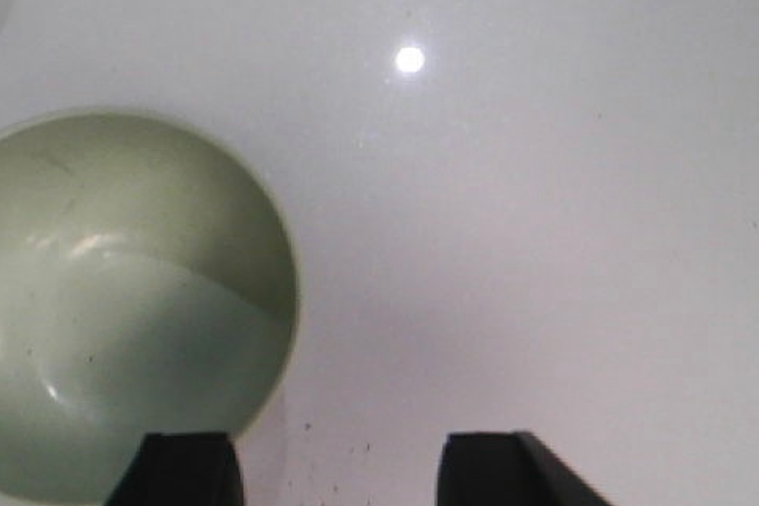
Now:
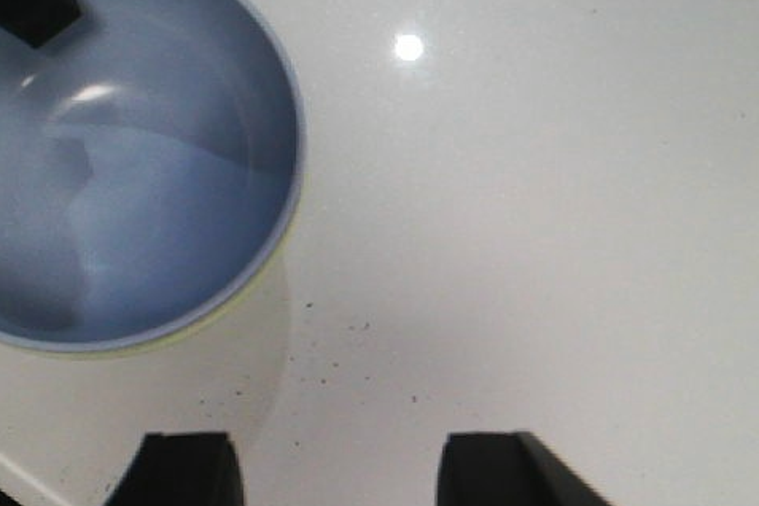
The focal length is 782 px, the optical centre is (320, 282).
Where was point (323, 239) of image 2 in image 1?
[326, 356]
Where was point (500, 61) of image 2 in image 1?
[507, 164]
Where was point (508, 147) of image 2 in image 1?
[516, 256]
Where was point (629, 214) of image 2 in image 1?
[641, 328]
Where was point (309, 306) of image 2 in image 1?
[312, 428]
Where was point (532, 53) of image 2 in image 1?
[539, 156]
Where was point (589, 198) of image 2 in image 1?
[600, 311]
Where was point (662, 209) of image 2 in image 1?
[676, 322]
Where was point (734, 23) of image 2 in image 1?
[748, 122]
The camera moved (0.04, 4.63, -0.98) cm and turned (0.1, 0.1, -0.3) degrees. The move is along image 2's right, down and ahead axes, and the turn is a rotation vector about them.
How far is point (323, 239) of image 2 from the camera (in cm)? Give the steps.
In image 1: (326, 356)
Lens distortion: small
With the camera's turn undone = (326, 356) rotated by (-0.1, -0.1, 0.3) degrees = (324, 357)
Parallax in y = 357 - 239 = 118 px
Pixels from centre = 357 - 282 = 75 px
Depth = (focal length * move down - pixels from centre * move ahead) / parallax = (782 * 4.63 - 75 * (-0.98)) / 118 = (3620.66 - (-73.5)) / 118 = 3694.16 / 118 = 31.3 cm
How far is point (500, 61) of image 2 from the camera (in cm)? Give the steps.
In image 1: (507, 164)
Lens distortion: small
With the camera's turn undone = (507, 164) rotated by (-0.1, -0.1, 0.3) degrees = (506, 166)
Parallax in y = 166 - 61 = 105 px
Pixels from centre = 166 - 282 = -116 px
Depth = (focal length * move down - pixels from centre * move ahead) / parallax = (782 * 4.63 - (-116) * (-0.98)) / 105 = (3620.66 - 113.68) / 105 = 3506.98 / 105 = 33.4 cm
